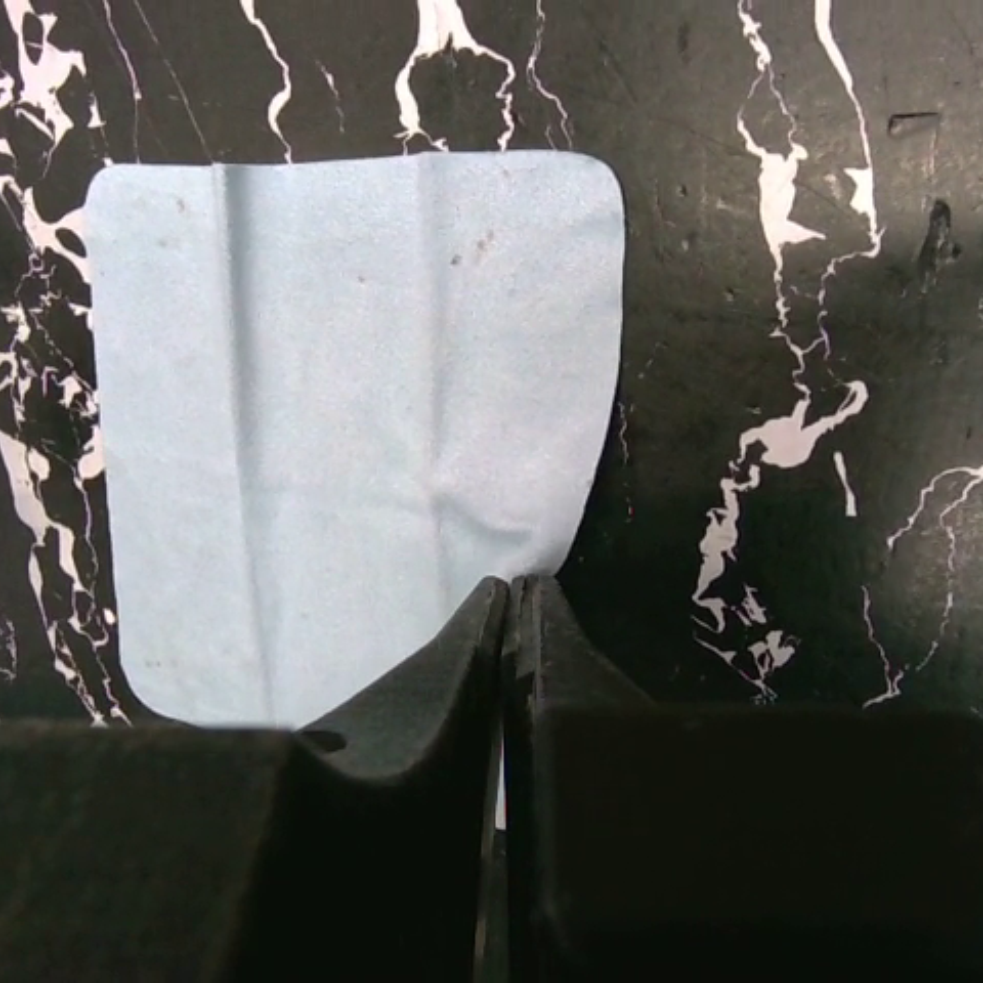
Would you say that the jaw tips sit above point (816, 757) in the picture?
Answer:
yes
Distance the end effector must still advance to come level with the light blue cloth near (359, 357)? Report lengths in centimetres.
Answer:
~4.5 centimeters
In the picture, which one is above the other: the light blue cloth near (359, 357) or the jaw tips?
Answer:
the light blue cloth near (359, 357)
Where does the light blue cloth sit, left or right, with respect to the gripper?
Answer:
left
